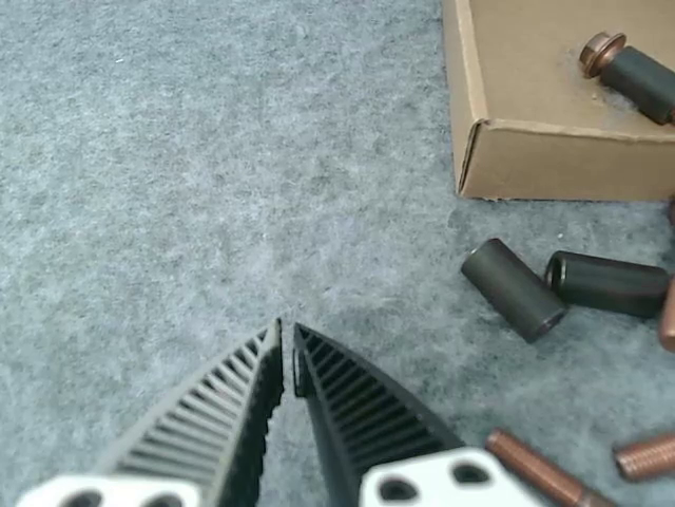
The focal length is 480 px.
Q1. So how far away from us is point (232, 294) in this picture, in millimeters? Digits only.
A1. 170

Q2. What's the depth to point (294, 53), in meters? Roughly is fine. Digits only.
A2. 0.23

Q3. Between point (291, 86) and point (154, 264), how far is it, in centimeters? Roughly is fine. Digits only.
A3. 10

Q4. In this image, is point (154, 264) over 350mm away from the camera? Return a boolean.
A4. false

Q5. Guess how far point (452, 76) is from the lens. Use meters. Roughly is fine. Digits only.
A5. 0.20

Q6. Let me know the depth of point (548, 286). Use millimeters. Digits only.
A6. 161

